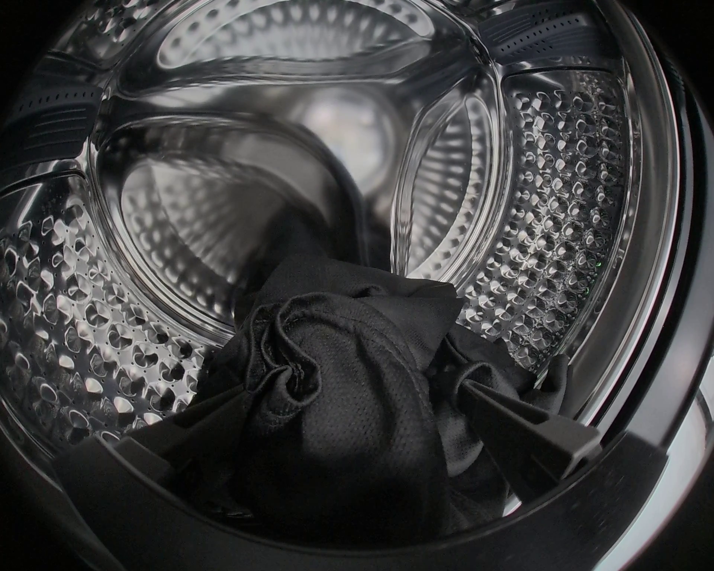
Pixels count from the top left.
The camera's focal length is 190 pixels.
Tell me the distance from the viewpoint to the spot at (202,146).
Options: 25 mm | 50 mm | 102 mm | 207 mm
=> 102 mm
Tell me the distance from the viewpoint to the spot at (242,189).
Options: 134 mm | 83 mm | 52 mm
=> 134 mm
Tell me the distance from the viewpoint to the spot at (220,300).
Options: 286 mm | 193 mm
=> 193 mm
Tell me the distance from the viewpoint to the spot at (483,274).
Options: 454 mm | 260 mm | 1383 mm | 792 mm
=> 260 mm
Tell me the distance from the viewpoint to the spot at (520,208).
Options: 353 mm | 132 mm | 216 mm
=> 216 mm
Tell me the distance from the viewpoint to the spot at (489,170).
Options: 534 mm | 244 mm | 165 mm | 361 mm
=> 244 mm
